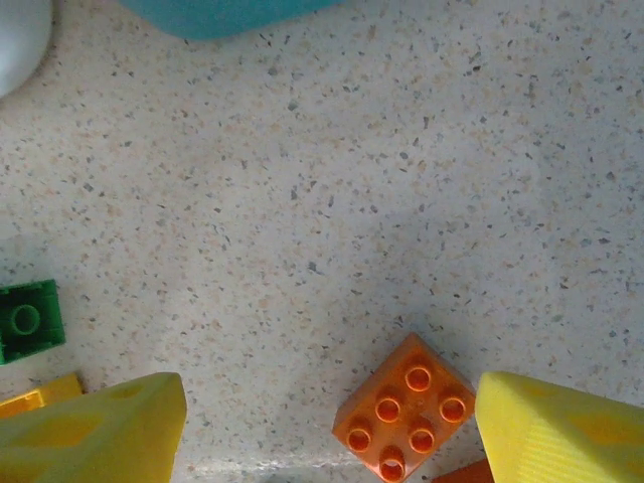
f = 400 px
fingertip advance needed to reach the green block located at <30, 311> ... 0.075m
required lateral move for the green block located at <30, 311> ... Left
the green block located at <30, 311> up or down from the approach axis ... Down
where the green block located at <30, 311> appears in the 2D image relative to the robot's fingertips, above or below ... Above
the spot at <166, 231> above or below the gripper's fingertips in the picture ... Above
